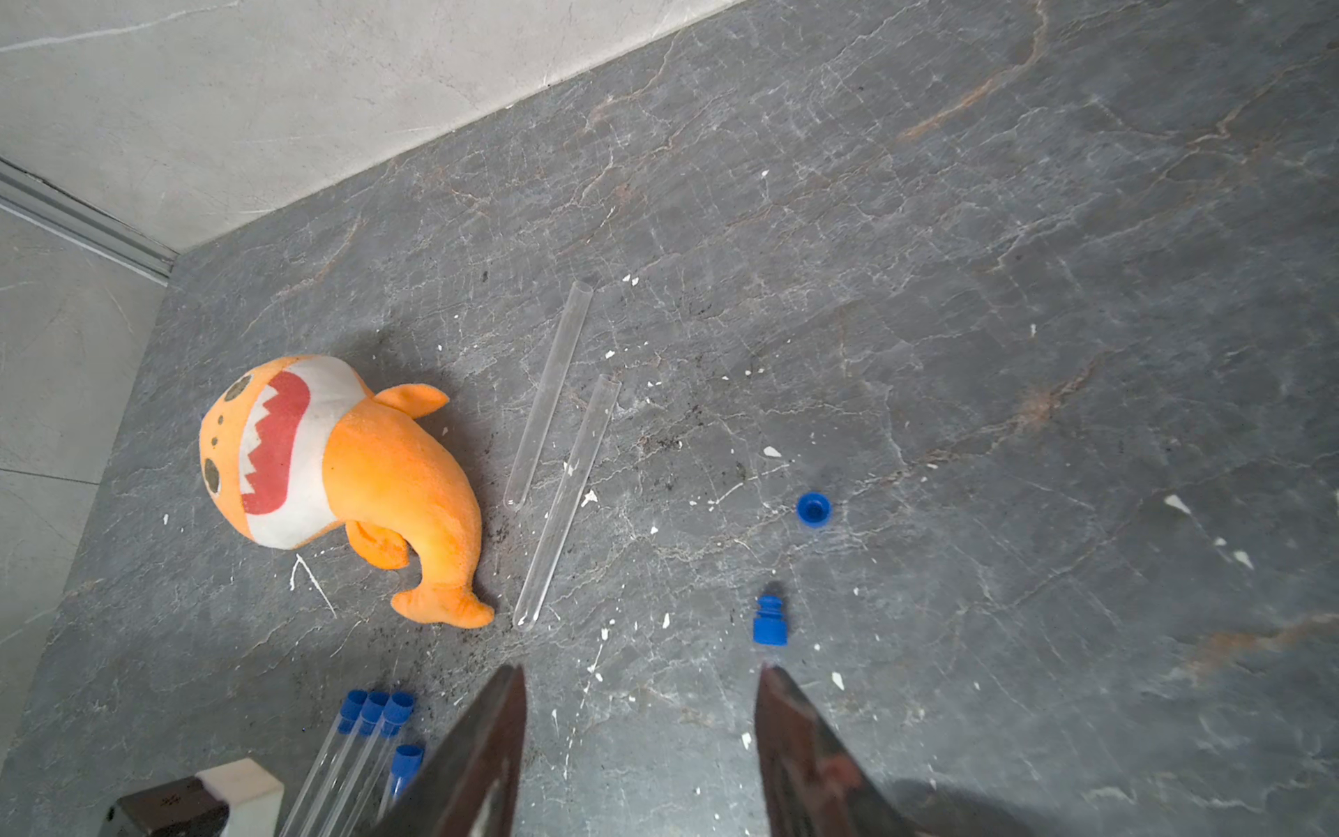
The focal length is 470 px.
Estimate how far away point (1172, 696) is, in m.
0.175
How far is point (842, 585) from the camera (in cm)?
22.4
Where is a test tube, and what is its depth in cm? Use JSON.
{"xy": [607, 388], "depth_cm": 30.2}
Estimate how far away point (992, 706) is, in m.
0.192
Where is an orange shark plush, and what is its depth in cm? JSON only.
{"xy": [318, 455], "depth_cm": 27.6}
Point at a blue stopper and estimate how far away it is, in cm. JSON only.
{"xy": [769, 623], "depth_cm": 22.2}
